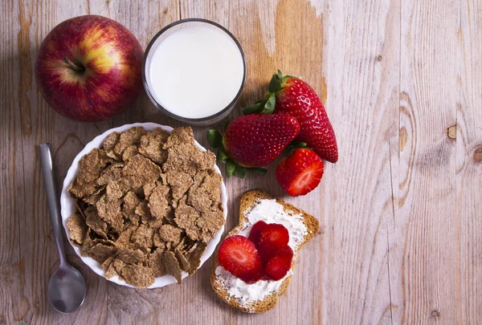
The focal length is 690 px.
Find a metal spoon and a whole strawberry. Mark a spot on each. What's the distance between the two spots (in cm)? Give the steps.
Metal spoon: pixel (66, 274), depth ≈ 53.4 cm
Whole strawberry: pixel (303, 111), depth ≈ 50.7 cm
Gap in the image plane ≈ 21.8 cm
Depth gap = 53.4 − 50.7 = 2.7 cm
Total distance = √(gap in the image plane² + depth gap²) = √(21.8² + 2.7²) = 22.0 cm
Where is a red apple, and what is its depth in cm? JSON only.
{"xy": [89, 68], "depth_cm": 48.2}
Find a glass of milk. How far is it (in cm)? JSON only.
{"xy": [194, 71], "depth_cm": 48.5}
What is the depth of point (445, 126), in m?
0.56
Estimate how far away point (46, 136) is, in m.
0.54
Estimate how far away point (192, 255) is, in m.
0.51
